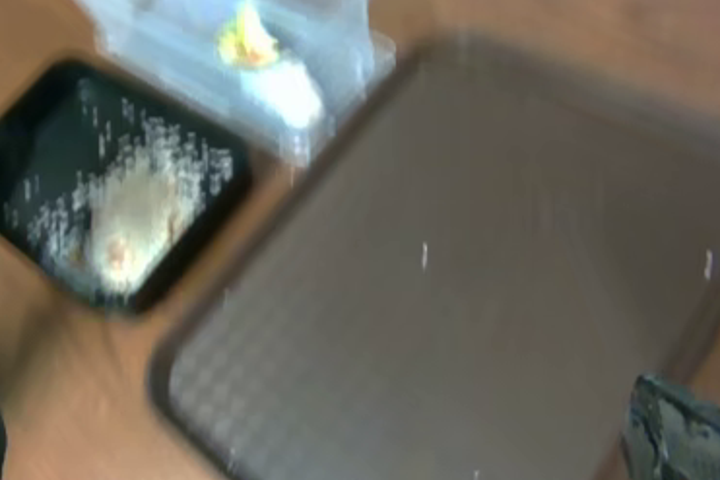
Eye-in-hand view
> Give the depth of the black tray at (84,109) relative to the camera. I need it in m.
It's about 0.642 metres away.
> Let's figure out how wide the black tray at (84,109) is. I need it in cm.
I'd say 18.5 centimetres.
